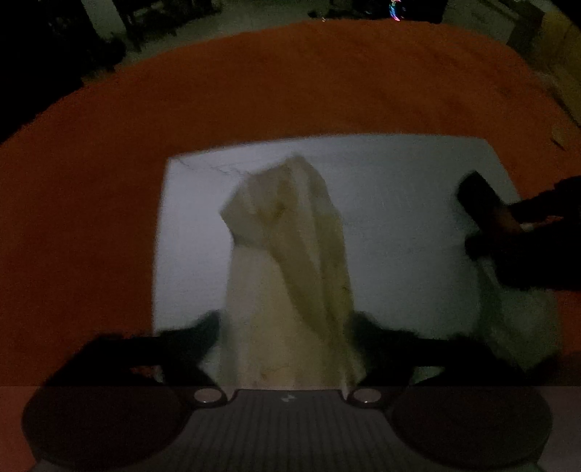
Of point (159,320) and point (333,171), the one nearer the lens is point (159,320).
Comparing point (160,102) with point (136,59), the nearer to the camera is point (160,102).
The distance from the camera to point (309,121) exceeds that to point (452,284) by 11.0 cm.
In this image, the depth of point (237,119) is roughly 30.0 cm.
The distance from point (309,121) to point (333,171) is 11.3 cm.
